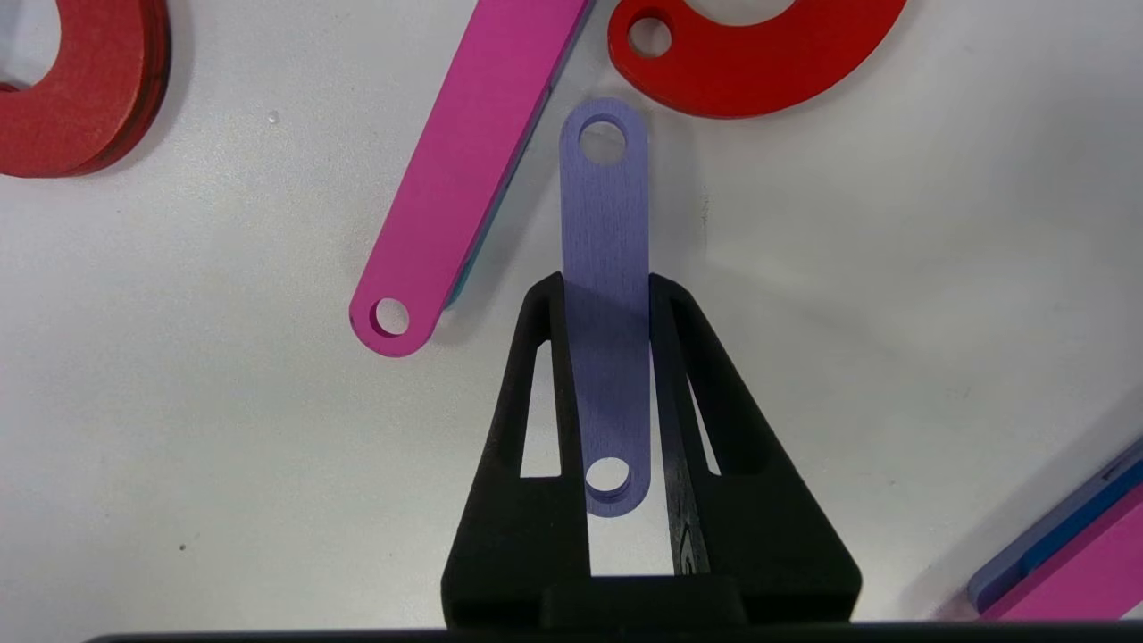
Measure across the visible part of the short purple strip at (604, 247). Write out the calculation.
Real size ≈ 9.4 cm
Edge pixels: (603, 97), (606, 517)
Apparent size = sqrt((606 - 603)^2 + (517 - 97)^2) = 420 px
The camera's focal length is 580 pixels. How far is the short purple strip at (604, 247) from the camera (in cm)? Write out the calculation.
Depth = focal length * real size / apparent size = 580 * 9.4 / 420 = 13.0 cm
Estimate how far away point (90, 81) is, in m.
0.133
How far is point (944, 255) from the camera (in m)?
0.131
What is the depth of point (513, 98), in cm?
12.2
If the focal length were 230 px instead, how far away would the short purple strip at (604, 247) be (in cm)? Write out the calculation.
Depth = focal length * real size / apparent size = 230 * 9.4 / 420 = 5.1 cm
